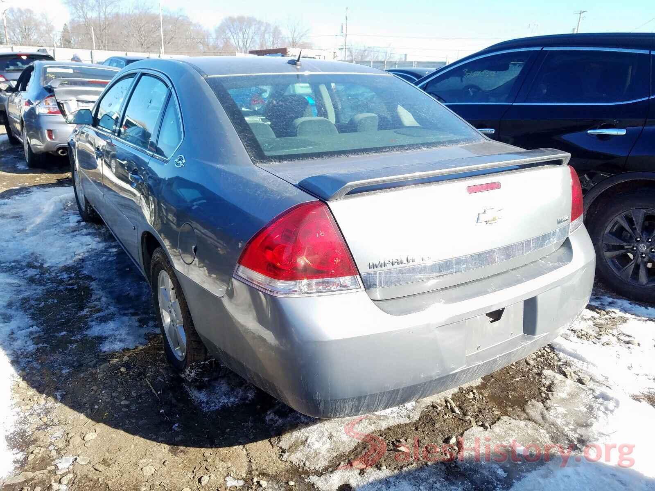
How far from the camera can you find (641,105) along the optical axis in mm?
3578

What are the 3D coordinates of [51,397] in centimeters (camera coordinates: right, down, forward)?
(-140, 77, 264)

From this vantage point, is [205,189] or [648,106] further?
[648,106]

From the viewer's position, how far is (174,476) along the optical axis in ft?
7.04

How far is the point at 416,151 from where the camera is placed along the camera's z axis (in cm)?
250

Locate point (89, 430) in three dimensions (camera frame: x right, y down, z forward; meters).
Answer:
(-1.10, 0.86, 2.41)

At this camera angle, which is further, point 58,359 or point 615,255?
point 615,255

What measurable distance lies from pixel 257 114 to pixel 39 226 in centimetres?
384

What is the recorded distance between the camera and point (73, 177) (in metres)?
5.55

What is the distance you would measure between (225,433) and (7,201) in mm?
5325

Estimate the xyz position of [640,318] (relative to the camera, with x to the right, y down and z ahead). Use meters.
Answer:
(2.07, 0.48, 3.45)

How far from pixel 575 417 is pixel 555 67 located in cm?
283

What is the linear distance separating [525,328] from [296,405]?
1022mm

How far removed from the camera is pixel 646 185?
3.59 metres

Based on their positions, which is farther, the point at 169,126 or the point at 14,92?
the point at 14,92

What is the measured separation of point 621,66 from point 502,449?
2.99 m

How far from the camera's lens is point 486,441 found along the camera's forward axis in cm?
234

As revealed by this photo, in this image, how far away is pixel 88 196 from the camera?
15.1 feet

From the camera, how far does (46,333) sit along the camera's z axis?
10.6ft

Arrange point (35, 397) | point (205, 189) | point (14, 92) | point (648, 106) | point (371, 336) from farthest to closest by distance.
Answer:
point (14, 92)
point (648, 106)
point (35, 397)
point (205, 189)
point (371, 336)

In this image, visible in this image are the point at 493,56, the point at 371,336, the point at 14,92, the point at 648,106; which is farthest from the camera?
the point at 14,92

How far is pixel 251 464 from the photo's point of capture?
7.27 feet

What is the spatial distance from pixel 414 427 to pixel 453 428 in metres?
0.18
